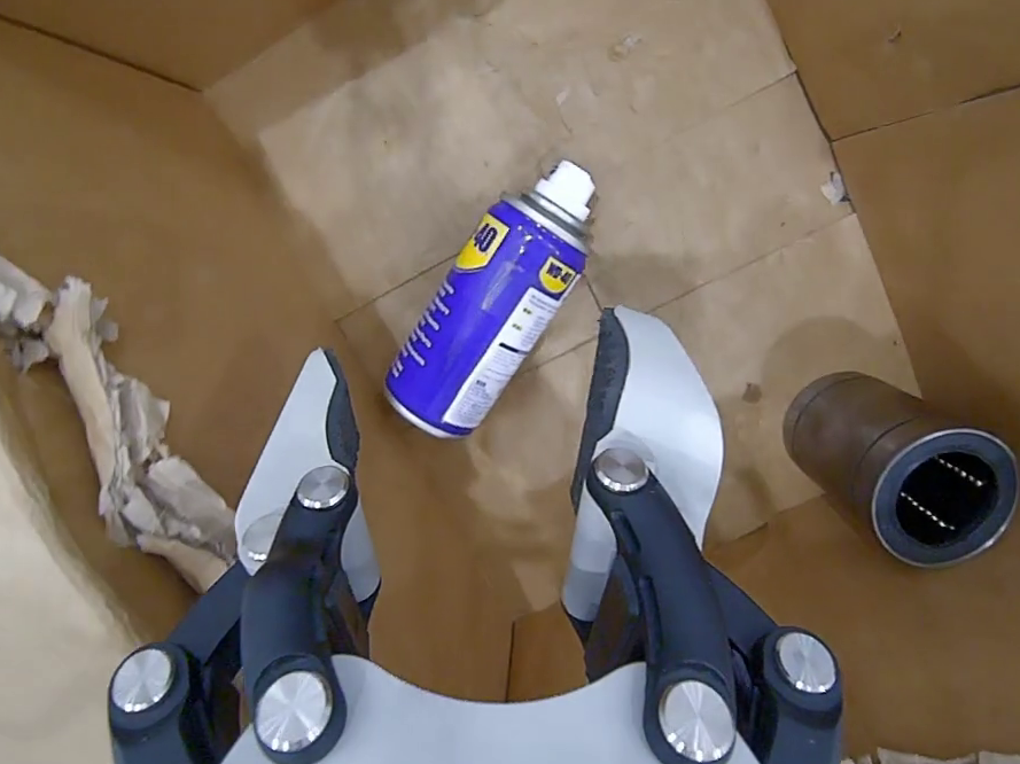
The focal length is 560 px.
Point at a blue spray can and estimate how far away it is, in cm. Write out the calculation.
Pixel: (496, 303)
Edges: (411, 424), (584, 169)
Size in the image = √((584 - 411)² + (424 - 169)²) = 308 px
Actual size ≈ 11.7 cm
Distance = focal length × actual size / size in the image = 560 × 11.7 / 308 = 21.3 cm
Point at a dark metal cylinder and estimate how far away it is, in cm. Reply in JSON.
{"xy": [897, 462], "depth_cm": 17.4}
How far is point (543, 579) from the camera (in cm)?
27.5
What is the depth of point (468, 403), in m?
0.21
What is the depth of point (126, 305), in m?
0.15
